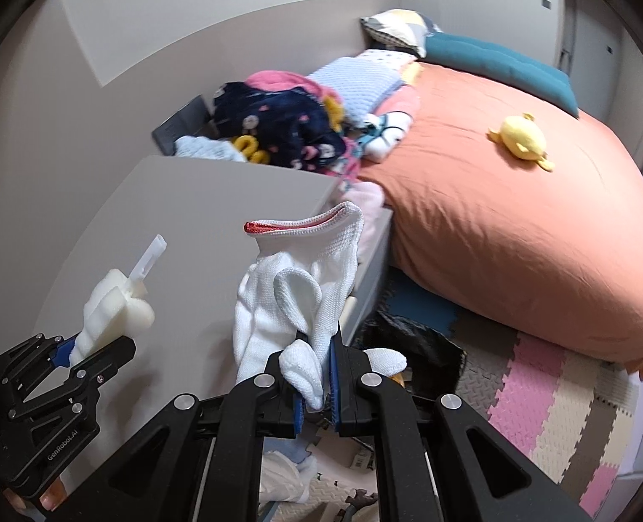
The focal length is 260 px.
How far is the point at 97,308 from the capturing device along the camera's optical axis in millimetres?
104

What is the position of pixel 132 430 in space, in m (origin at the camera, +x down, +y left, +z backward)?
(0.177, 0.198, -0.171)

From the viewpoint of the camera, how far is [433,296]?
93.7 centimetres

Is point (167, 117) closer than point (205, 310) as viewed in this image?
No

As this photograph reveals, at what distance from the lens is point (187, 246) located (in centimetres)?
28.2

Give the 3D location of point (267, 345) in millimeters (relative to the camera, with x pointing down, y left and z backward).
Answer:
(42, 27, -121)

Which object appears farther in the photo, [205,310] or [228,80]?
[228,80]

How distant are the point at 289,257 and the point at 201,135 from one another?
63.0 centimetres

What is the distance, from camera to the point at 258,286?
13.8 centimetres

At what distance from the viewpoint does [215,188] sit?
32.9 cm

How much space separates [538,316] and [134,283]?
1.004m

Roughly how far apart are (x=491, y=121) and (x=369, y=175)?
65.8cm

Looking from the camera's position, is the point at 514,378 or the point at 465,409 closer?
the point at 465,409

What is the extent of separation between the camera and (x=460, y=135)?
72.7 cm

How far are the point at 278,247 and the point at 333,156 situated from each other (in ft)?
1.509

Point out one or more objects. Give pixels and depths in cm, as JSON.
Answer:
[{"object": "black bag", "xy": [415, 345], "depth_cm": 69.0}, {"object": "white knit glove", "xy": [293, 290], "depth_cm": 12.6}]

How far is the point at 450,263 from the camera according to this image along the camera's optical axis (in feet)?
2.263

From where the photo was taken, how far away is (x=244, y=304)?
0.139 m
